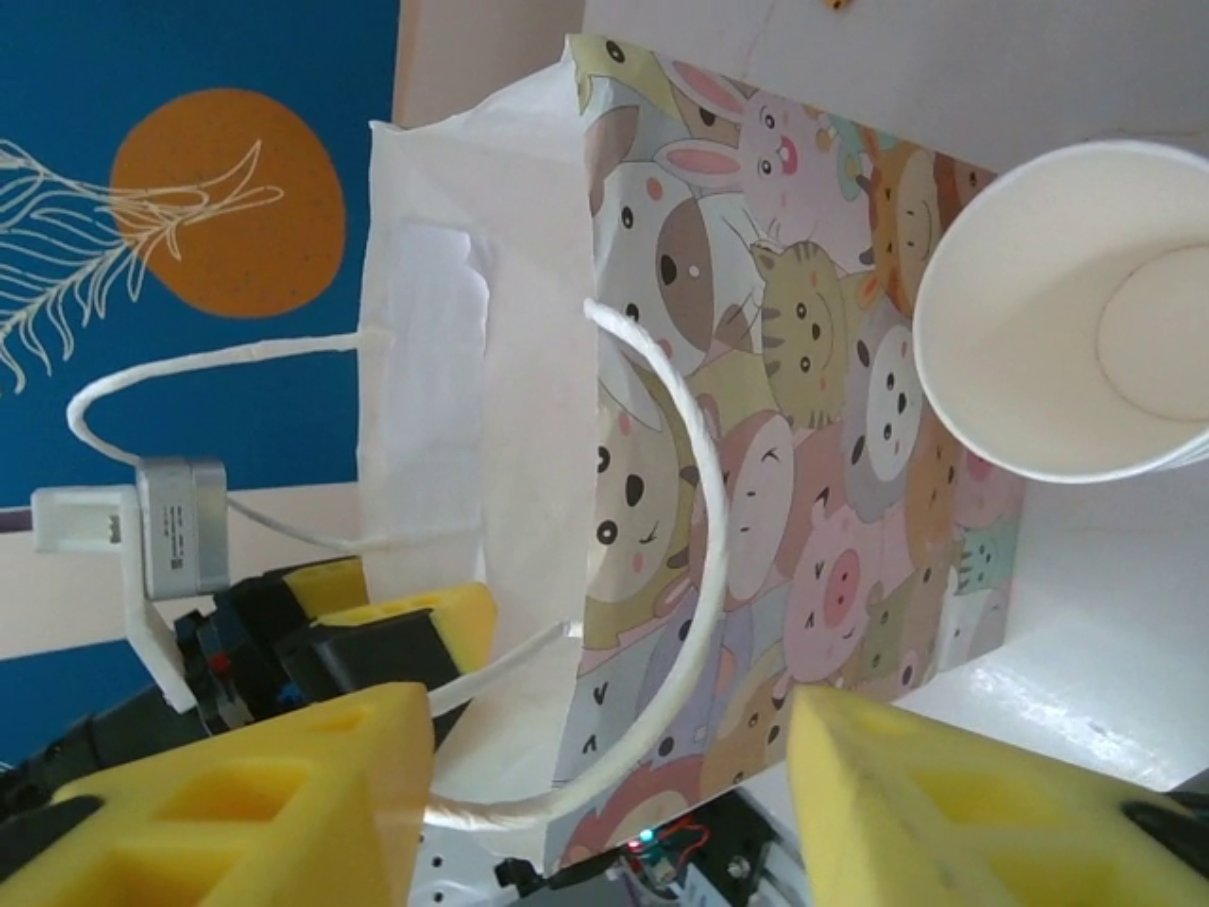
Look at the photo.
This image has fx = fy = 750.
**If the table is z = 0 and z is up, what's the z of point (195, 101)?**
27 cm

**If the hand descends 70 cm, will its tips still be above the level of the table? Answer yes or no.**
No

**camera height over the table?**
36 cm

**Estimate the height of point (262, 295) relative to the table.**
22 cm

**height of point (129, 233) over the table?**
31 cm

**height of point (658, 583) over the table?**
24 cm

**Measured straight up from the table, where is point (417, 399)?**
25 cm

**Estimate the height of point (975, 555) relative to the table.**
4 cm

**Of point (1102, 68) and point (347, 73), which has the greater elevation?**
Point (347, 73)

